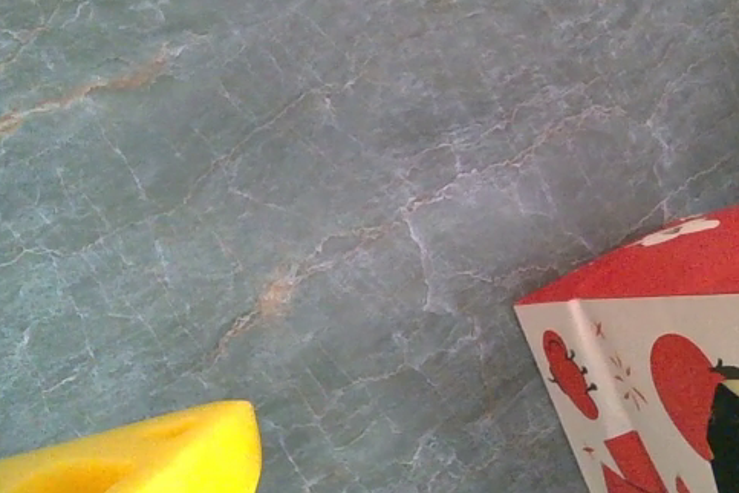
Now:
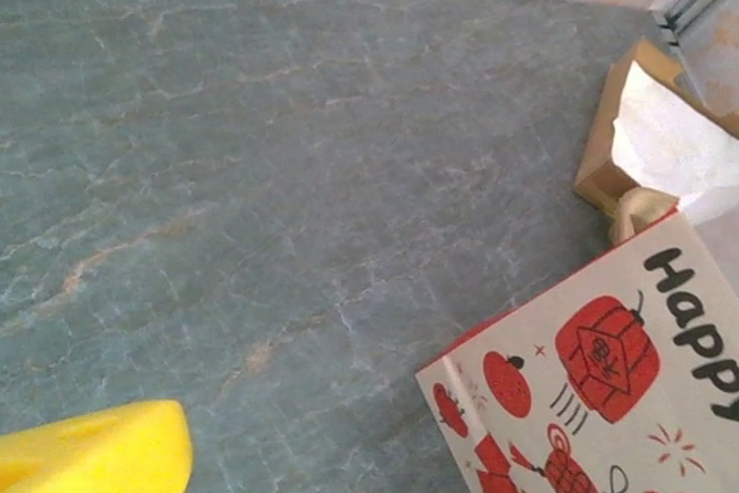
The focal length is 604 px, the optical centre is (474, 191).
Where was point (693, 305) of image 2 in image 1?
out of view
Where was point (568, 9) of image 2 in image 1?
out of view
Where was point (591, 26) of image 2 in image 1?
out of view
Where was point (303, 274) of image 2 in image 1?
[350, 159]
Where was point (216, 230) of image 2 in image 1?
[207, 83]
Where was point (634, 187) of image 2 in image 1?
out of view
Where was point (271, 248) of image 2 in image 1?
[298, 116]
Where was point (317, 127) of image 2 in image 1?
out of view
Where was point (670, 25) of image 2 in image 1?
out of view
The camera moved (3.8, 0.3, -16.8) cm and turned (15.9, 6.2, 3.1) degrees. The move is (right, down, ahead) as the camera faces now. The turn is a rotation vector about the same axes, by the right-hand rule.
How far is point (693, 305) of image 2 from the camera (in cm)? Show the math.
In image 1: out of view, so can't triangulate
Estimated depth: about 21.2 cm
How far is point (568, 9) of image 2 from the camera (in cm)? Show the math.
In image 1: out of view, so can't triangulate
Estimated depth: about 70.7 cm
